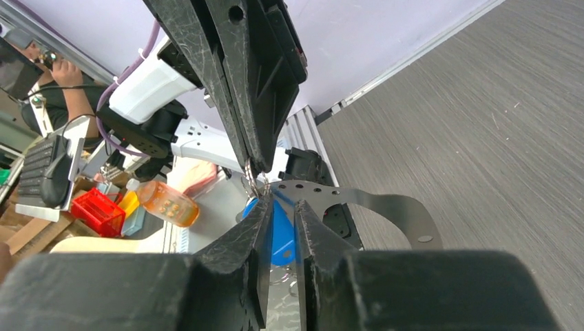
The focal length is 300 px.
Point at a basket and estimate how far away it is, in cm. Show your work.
Location: (94, 208)
Edges: (78, 197), (121, 229)
Size in the image = sqrt((121 - 78)^2 + (229 - 197)^2) = 54 px
Actual size: about 49.7 cm
Depth = focal length * actual size / size in the image = 300 * 49.7 / 54 = 276.1 cm
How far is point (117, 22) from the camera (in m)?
0.599
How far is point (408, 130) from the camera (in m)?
0.594
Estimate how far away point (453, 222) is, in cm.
45.9
